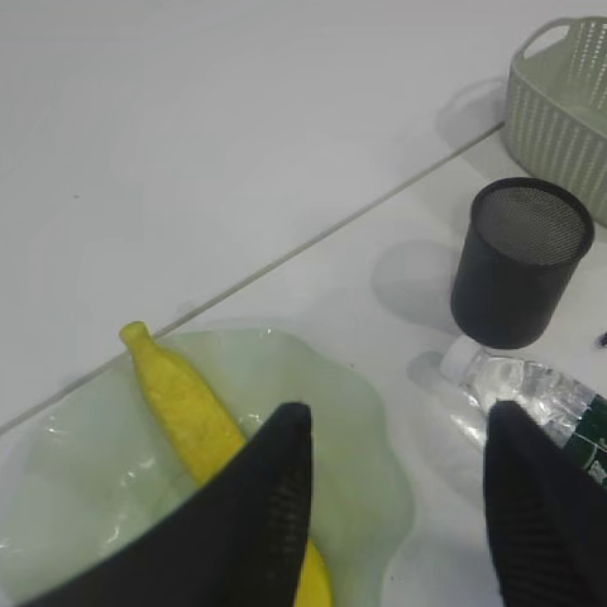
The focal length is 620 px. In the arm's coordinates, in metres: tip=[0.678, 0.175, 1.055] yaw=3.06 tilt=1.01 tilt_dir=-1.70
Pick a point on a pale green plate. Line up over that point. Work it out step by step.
Pale green plate: pixel (104, 474)
Spot straight below the gripper: below the picture
Gap right in the picture ≈ -0.152 m
Gap up in the picture ≈ 0.085 m
Picture right, in the arm's axes = (cos(yaw), sin(yaw)) = (cos(3.06), sin(3.06)) = (-0.997, 0.082)
Picture up, in the arm's axes = (-sin(yaw), cos(yaw)) = (-0.082, -0.997)
Move = gap right × picture right + gap up × picture up = -0.152 × (-0.997, 0.082) + 0.085 × (-0.082, -0.997) = (0.145, -0.097) m
Target = tip + move = (0.678, 0.175) + (0.145, -0.097) = (0.823, 0.078) m
Distance to move = √(0.145² + (-0.097)²) = 0.174 m
Lined up before moving (within 0.02 m)? 0.174 ≥ 0.02, so no
